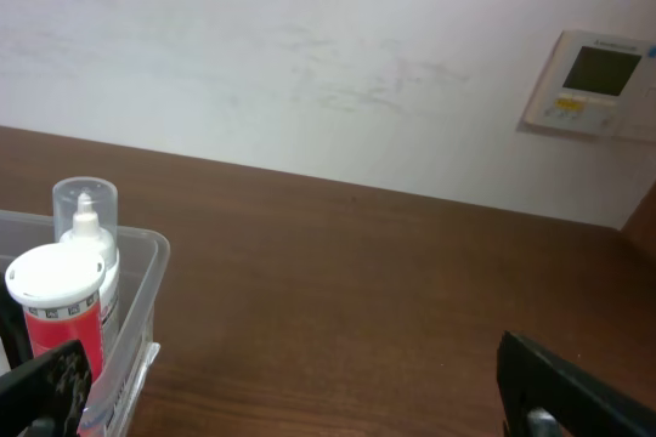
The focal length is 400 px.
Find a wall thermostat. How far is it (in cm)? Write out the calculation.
Location: (594, 78)
Edges: (543, 75), (644, 92)
Size in pixels = sqrt((644 - 543)**2 + (92 - 75)**2) = 102 px
True size ~ 13.6 cm
Distance = focal length * true size / size in pixels = 400 * 13.6 / 102 = 53.3 cm
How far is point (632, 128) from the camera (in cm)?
54.5
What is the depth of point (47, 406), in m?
0.073
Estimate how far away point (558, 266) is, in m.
0.501
